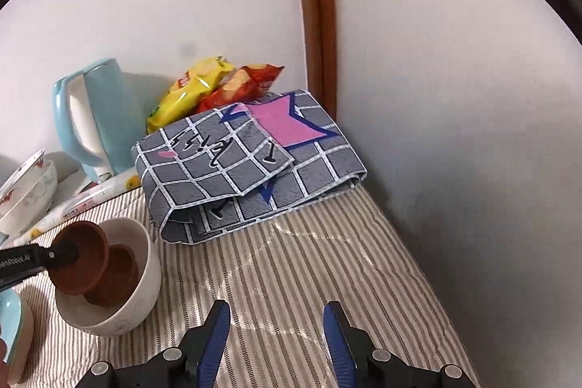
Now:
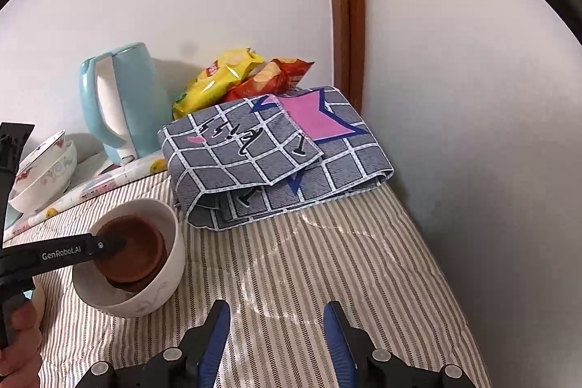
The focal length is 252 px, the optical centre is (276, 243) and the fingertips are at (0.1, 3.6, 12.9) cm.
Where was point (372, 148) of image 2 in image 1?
[344, 151]
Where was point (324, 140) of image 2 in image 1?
[295, 145]
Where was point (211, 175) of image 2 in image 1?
[182, 190]
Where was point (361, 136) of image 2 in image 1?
[332, 138]
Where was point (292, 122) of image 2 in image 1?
[262, 130]
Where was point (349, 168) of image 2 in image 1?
[321, 172]
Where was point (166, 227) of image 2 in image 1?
[137, 245]
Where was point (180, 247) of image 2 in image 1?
[154, 263]
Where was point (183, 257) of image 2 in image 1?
[159, 273]
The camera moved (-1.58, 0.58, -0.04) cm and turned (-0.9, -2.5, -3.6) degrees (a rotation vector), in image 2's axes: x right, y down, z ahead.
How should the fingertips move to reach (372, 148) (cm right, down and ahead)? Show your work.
Same point in image 1: (344, 151)
Lens distortion: too large to triangulate
Depth ~ 26.8 cm
Right of the camera ~ 11.3 cm
Down from the camera ~ -11.2 cm
Offset = (right, down, depth) - fingertips = (11.3, -11.2, 26.8) - (0.1, 3.6, 12.9) = (11.2, -14.8, 13.9) cm
Between the fingers? no
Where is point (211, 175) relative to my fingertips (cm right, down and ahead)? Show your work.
Same point in image 1: (182, 190)
Lens distortion: too large to triangulate
Depth ~ 23.9 cm
Right of the camera ~ -6.6 cm
Down from the camera ~ -6.8 cm
Offset = (right, down, depth) - fingertips = (-6.6, -6.8, 23.9) - (0.1, 3.6, 12.9) = (-6.7, -10.4, 11.0) cm
Between the fingers? no
